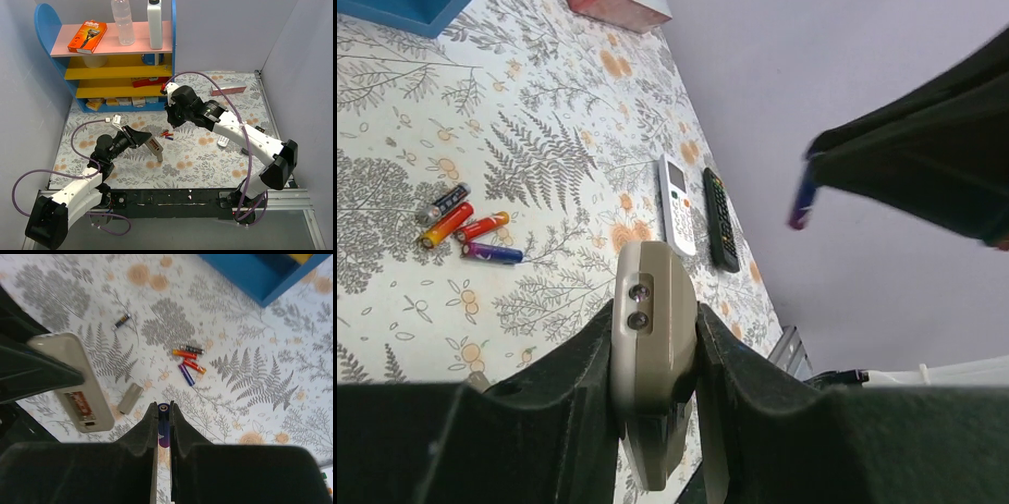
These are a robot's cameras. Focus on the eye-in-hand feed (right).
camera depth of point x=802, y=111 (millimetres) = 746
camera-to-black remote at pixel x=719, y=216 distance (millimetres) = 652
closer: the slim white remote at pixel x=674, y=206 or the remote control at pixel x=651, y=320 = remote control
